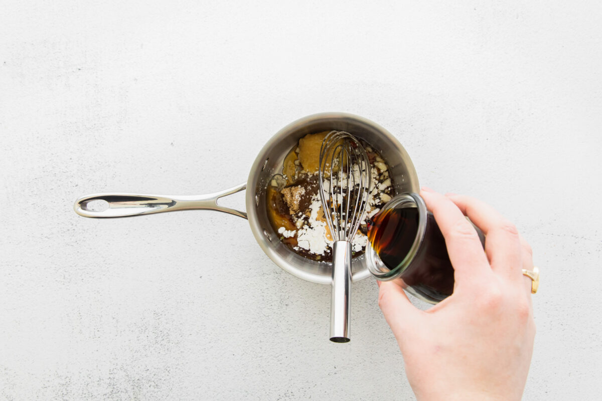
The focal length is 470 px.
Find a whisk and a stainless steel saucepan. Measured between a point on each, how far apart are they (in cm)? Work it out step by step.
Whisk: at (342, 214), depth ≈ 48.0 cm
Stainless steel saucepan: at (259, 185), depth ≈ 47.2 cm
Difference across the image ≈ 8.8 cm
Depth difference = 48.0 - 47.2 = 0.8 cm
Straight-line distance = √(difference across the image² + depth difference²) = √(8.8² + 0.8²) = 8.8 cm
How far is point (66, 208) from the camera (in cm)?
53.4
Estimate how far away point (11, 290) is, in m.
0.536
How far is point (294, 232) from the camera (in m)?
0.486
